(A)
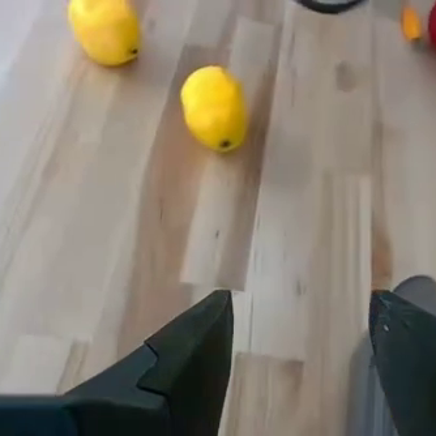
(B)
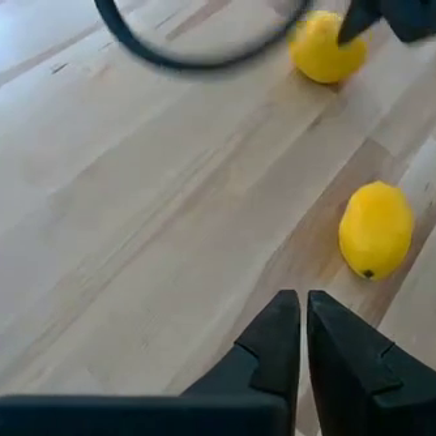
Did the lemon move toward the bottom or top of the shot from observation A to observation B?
bottom
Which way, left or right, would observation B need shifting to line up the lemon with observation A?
left
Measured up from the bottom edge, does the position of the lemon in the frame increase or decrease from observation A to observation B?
decrease
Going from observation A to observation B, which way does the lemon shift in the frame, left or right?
right
